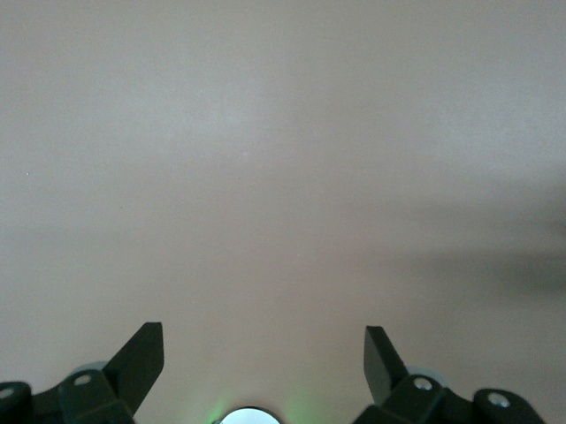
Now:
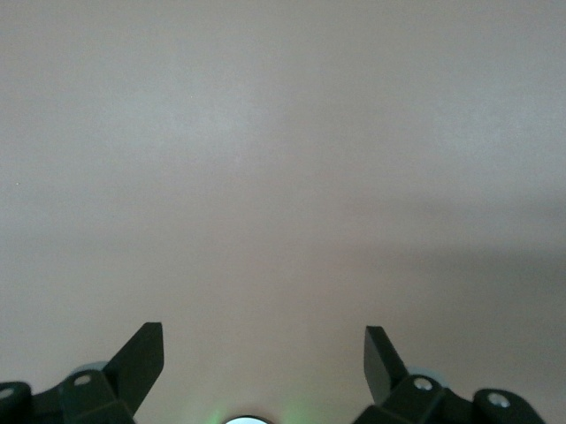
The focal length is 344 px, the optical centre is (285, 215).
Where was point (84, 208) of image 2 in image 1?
[92, 200]
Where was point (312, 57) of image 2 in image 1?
[322, 53]
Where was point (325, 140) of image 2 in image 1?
[333, 136]
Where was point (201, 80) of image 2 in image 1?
[211, 74]
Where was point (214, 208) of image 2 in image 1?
[222, 202]
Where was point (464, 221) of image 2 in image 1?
[469, 218]
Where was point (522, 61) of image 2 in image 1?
[529, 60]
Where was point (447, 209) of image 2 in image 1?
[453, 206]
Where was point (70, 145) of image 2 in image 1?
[80, 136]
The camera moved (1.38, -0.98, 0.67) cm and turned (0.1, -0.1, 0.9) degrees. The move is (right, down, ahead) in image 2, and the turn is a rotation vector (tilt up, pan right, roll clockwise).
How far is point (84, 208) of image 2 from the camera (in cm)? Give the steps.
In image 1: (92, 200)
Lens distortion: small
With the camera's turn undone = (92, 200) rotated by (-0.1, 0.1, -0.9) degrees = (93, 204)
Disparity in x = 93 - 84 = 9 px, too small to triangulate
Depth ≈ 65.0 cm
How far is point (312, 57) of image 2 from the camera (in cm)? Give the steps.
In image 1: (322, 53)
Lens distortion: small
With the camera's turn undone = (322, 53) rotated by (-0.1, 0.1, -0.9) degrees = (320, 53)
Disparity in x = 320 - 312 = 8 px, too small to triangulate
Depth ≈ 57.9 cm
